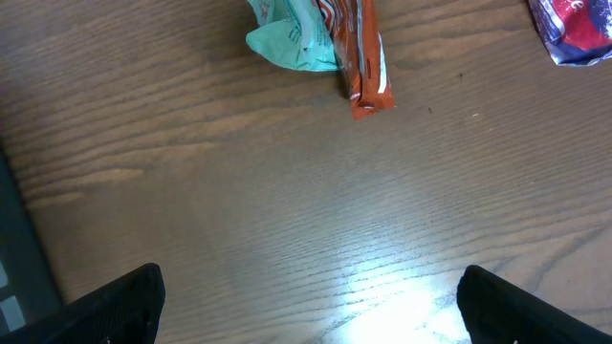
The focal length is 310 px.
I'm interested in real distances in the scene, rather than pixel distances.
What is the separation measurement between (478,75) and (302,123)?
0.153 metres

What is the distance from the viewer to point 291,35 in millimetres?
223

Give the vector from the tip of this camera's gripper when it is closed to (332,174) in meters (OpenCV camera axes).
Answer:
(0.022, -0.032, 0.174)

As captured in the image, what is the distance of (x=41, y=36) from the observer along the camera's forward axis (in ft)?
0.902

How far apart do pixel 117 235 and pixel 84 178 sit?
0.060m

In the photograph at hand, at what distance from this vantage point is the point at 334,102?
26.6 centimetres

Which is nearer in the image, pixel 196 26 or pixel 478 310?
pixel 478 310

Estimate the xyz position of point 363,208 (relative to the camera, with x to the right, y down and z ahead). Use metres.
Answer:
(0.049, 0.032, 0.270)

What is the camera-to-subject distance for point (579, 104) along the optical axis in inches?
10.06

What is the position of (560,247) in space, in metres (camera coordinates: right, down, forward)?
(0.217, 0.064, 0.264)

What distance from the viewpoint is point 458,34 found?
0.257 metres

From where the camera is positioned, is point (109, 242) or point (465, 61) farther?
point (109, 242)

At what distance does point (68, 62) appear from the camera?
0.275 metres

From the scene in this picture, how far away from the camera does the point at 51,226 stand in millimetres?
285

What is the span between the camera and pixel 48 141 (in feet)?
0.920

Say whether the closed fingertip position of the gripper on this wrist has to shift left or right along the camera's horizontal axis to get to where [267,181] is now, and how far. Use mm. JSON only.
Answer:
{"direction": "left", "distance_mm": 35}

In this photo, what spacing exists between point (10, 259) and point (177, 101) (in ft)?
0.606

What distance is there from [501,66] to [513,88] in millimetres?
21

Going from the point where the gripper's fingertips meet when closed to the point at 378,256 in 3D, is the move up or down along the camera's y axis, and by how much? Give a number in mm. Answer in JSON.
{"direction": "down", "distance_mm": 40}

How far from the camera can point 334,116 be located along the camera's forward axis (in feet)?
0.874

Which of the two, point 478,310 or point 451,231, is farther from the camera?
point 451,231

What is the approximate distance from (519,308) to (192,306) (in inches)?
11.00

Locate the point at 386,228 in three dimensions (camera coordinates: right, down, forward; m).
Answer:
(0.069, 0.049, 0.270)

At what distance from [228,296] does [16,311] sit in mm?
160

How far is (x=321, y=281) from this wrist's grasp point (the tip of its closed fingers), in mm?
192
